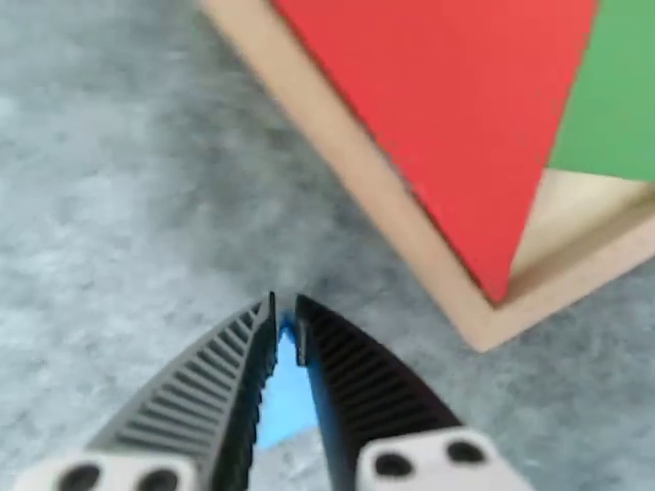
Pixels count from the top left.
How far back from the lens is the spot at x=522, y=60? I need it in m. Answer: approx. 0.096 m
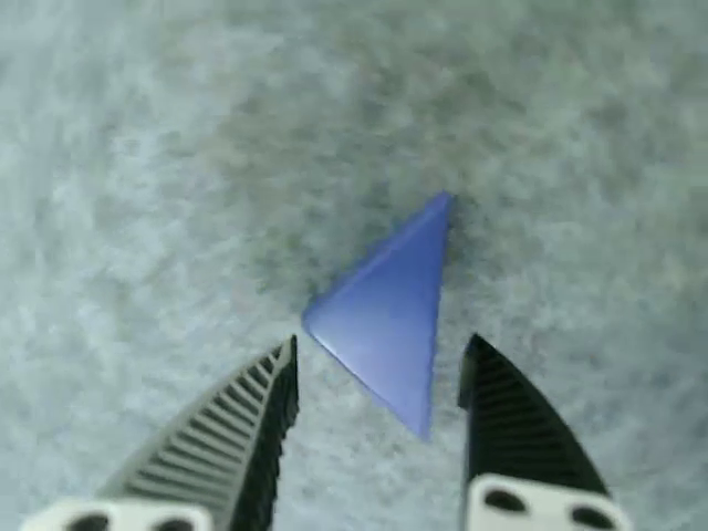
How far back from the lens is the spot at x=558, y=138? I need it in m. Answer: approx. 0.133 m
